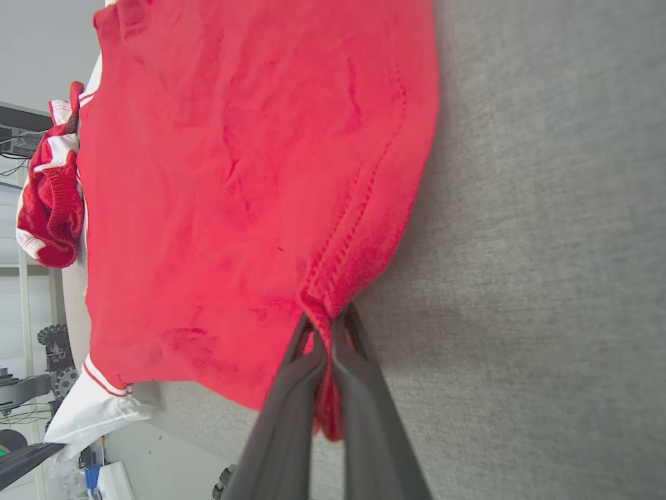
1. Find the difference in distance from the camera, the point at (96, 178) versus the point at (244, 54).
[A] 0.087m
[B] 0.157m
B
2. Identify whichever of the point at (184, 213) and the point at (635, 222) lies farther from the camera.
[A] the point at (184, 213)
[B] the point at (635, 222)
A
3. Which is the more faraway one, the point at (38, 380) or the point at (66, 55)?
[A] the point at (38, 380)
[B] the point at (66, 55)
A
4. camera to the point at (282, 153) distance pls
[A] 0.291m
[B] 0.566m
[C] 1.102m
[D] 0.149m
D
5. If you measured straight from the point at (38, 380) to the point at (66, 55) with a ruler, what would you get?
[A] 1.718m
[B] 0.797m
A
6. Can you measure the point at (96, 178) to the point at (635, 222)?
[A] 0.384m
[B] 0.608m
A
